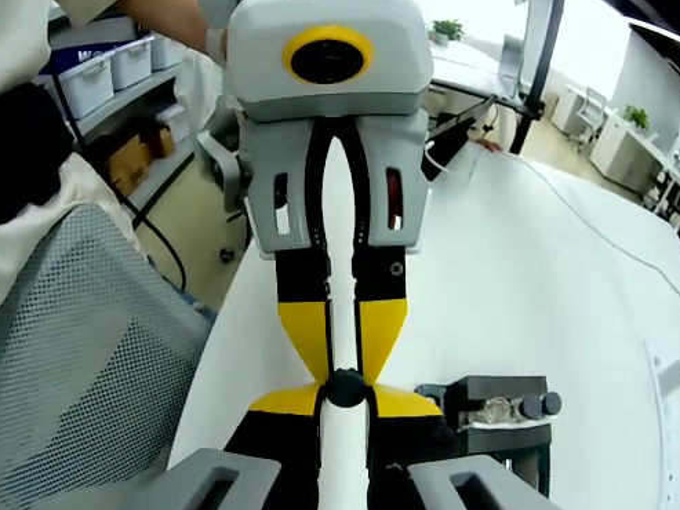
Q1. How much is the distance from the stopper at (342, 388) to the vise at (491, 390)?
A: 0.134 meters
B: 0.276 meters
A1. A

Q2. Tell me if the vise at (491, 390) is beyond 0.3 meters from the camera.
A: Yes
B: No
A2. B

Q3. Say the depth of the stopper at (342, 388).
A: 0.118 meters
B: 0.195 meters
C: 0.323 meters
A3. A

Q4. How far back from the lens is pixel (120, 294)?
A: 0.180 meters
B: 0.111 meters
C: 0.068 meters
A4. A

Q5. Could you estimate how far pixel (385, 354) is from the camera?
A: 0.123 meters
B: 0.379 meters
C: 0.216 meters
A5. A

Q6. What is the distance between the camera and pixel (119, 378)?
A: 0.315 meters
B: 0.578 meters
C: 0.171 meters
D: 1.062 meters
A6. C

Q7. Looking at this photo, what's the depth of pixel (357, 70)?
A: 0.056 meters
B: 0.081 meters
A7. B

